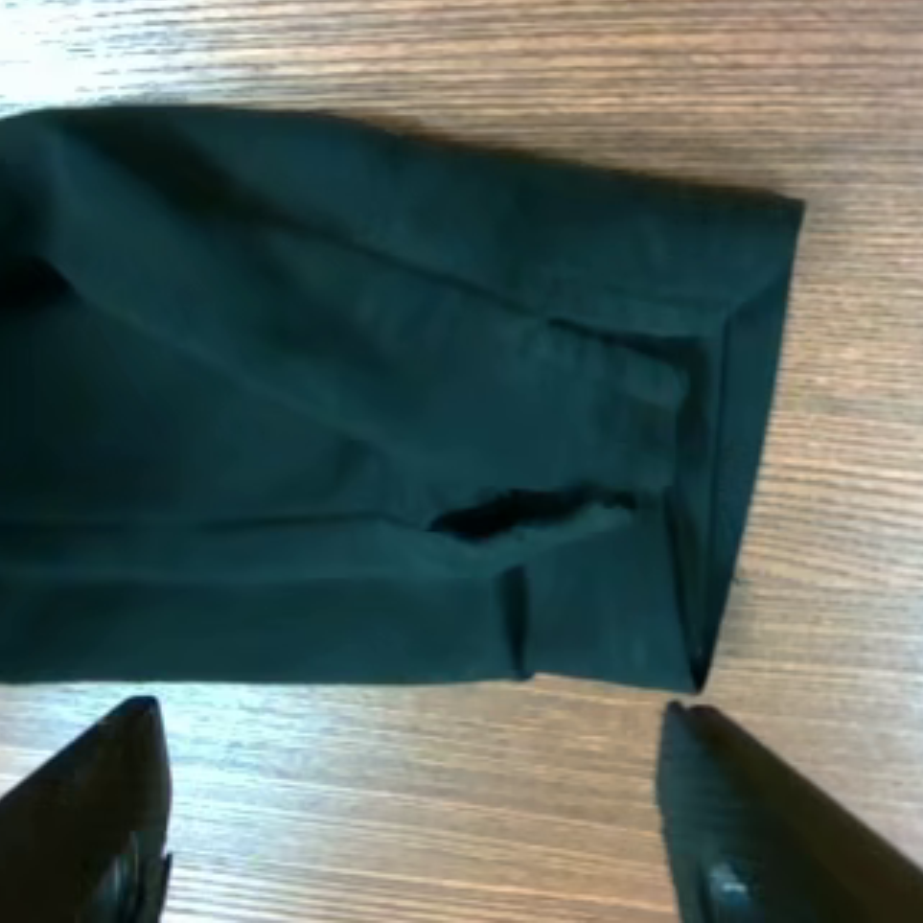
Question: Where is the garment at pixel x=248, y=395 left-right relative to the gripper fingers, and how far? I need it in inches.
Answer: It's 1.9 inches left.

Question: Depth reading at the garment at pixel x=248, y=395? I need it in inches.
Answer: Approximately 9.2 inches.

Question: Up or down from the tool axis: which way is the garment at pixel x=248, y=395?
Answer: Move the gripper down.

